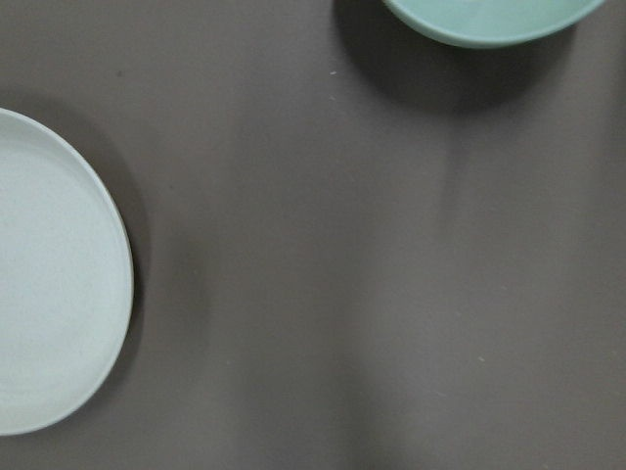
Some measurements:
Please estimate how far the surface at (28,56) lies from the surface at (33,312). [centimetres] It comes to 15.7 cm.
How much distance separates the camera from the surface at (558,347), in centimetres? Its depth is about 25.0 cm.
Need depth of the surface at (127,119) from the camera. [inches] 10.6 in, roughly.
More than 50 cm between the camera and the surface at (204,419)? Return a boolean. false
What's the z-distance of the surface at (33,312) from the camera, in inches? Estimated at 11.0 in.
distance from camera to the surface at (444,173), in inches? The camera is 9.9 in from the surface at (444,173).
